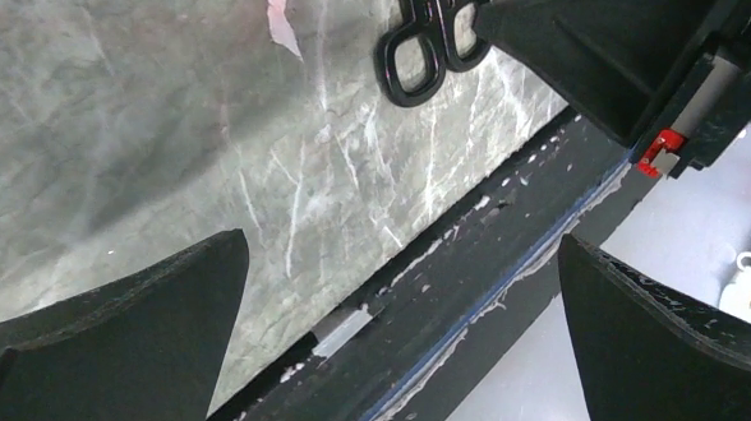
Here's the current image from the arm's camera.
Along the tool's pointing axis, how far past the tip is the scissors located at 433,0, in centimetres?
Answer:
10.8cm
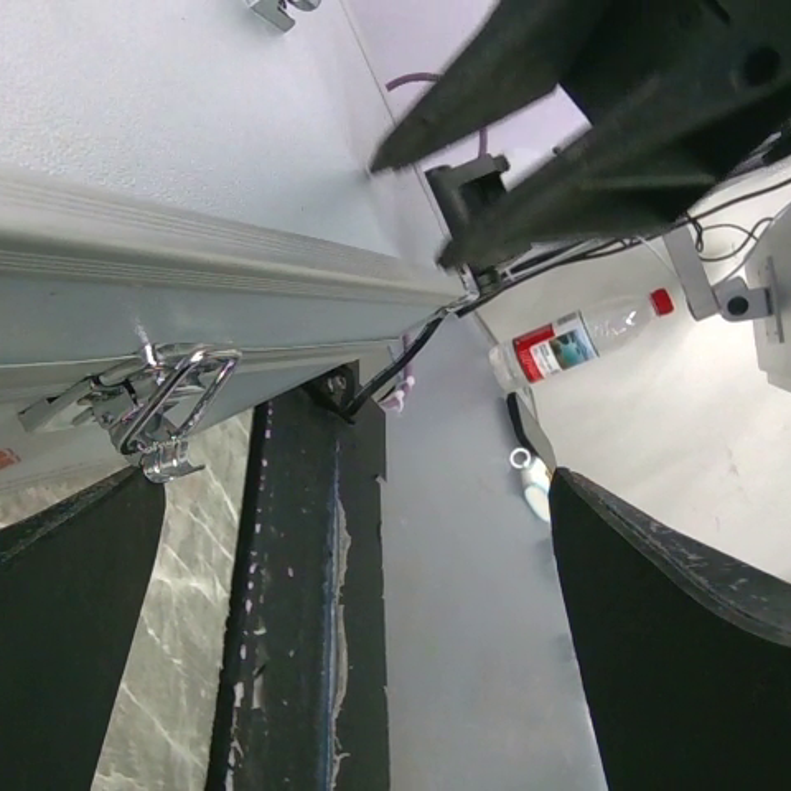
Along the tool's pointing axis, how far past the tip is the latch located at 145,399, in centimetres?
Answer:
0.8cm
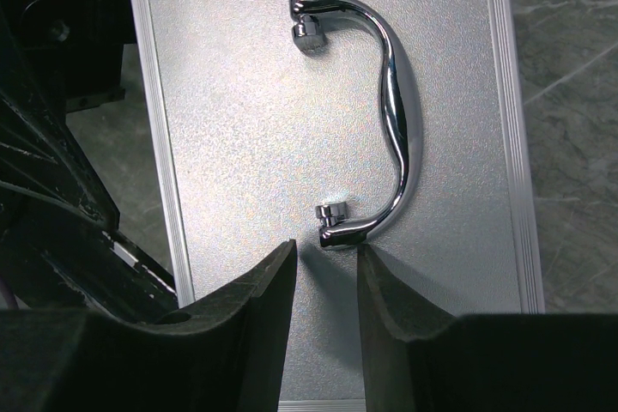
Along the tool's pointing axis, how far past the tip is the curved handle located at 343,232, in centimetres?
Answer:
0.5cm
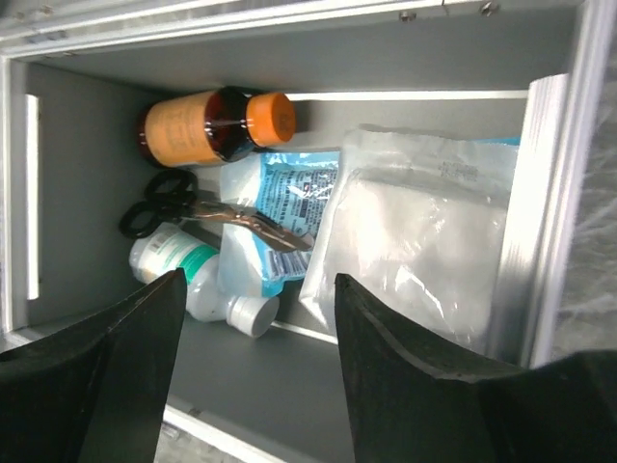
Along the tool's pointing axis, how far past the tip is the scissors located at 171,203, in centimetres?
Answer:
11.8cm
